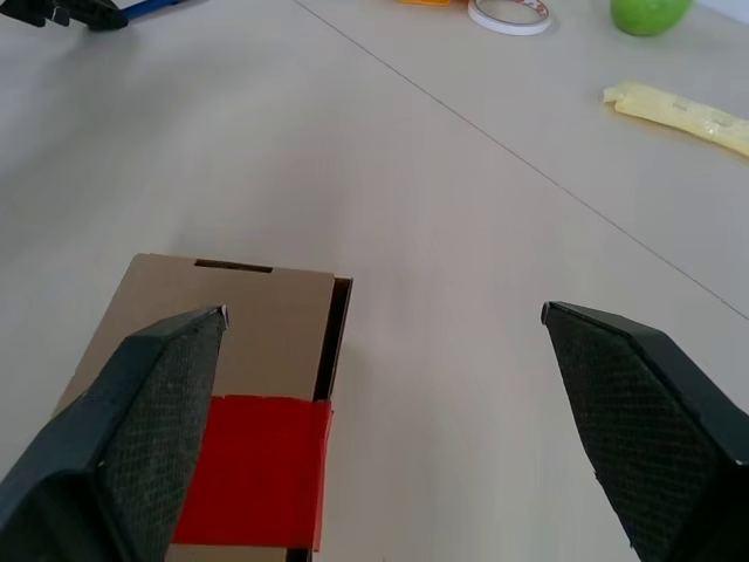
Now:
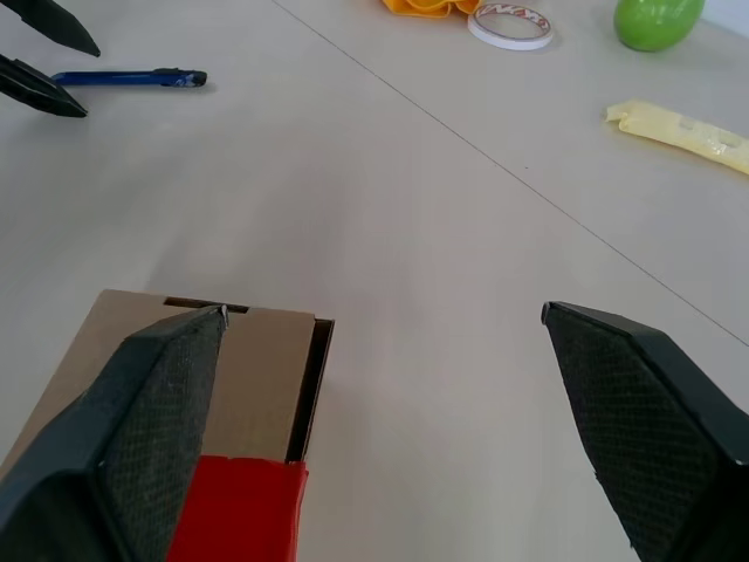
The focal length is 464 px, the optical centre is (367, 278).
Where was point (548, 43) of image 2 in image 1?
[546, 28]
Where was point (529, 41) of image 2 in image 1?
[528, 26]
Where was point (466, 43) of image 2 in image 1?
[466, 28]
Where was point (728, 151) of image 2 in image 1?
[721, 130]
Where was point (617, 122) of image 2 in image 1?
[613, 103]
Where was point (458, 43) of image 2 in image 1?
[459, 29]
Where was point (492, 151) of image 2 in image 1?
[493, 131]
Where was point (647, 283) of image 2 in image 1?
[643, 254]
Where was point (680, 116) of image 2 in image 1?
[675, 97]
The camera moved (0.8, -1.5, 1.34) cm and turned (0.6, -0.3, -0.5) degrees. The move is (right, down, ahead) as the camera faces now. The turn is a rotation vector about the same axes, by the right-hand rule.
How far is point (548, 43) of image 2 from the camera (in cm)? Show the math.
Same point in image 1: (546, 28)
Lens distortion: small
With the camera's turn undone = (546, 28) rotated by (-0.6, 0.3, 0.5) degrees = (550, 35)
Shift in y = 35 - 43 = -8 px, too small to triangulate
Depth ≈ 47.5 cm
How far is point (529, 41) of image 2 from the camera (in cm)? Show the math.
Same point in image 1: (528, 26)
Lens distortion: small
With the camera's turn undone = (528, 26) rotated by (-0.6, 0.3, 0.5) degrees = (532, 33)
Shift in y = 33 - 41 = -8 px, too small to triangulate
Depth ≈ 46.2 cm
